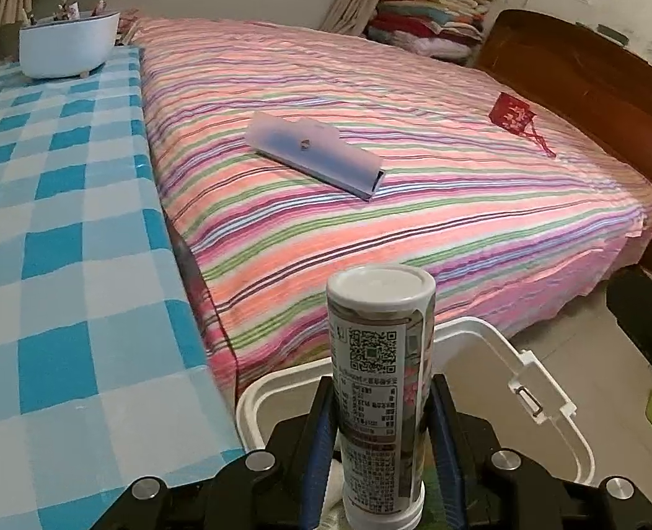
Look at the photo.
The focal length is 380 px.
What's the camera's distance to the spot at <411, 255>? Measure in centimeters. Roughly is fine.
37
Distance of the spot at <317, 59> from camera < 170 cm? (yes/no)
Yes.
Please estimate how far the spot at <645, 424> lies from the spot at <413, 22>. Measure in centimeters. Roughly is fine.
259
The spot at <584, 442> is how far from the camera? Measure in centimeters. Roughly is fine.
21
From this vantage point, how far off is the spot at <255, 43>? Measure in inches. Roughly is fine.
36
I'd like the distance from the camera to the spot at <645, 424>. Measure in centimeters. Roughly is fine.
82
